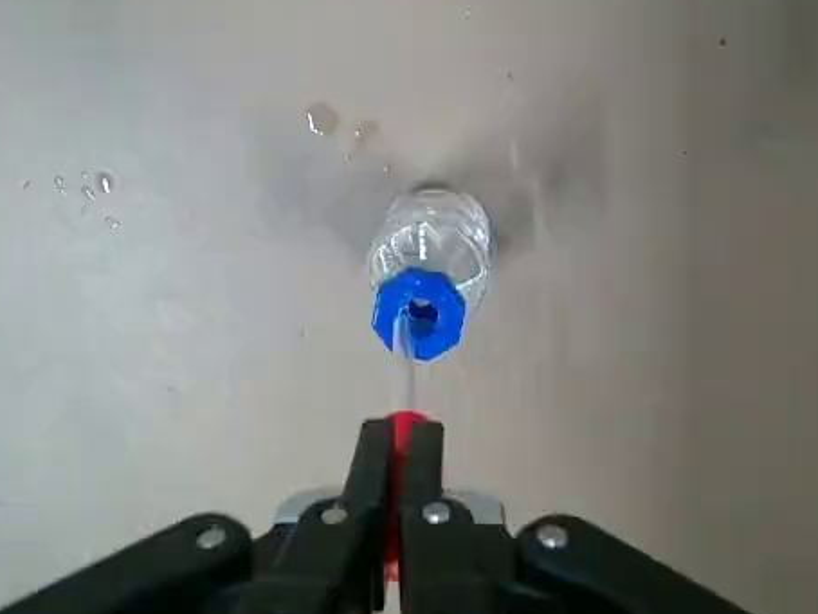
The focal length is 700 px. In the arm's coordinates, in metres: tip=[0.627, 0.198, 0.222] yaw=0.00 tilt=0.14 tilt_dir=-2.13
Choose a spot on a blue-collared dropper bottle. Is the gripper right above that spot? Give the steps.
Blue-collared dropper bottle: pixel (433, 258)
Spot straight below the gripper: (443, 285)
Gap right in the picture ≈ -0.005 m
Gap up in the picture ≈ 0.005 m
Picture right, in the arm's axes = (cos(yaw), sin(yaw)) = (cos(0.00), sin(0.00)) = (1.000, 0.000)
Picture up, in the arm's axes = (-sin(yaw), cos(yaw)) = (0.000, 1.000)
Move = gap right * picture right + gap up * picture up = -0.005 * (1.000, 0.000) + 0.005 * (0.000, 1.000) = (-0.005, 0.005) m
New position = tip + move = (0.627, 0.198) + (-0.005, 0.005) = (0.622, 0.203) m
Distance to move = sqrt((-0.005)^2 + 0.005^2) = 0.007 m
Lined up (within 0.02 m)? 0.007 < 0.02, so yes
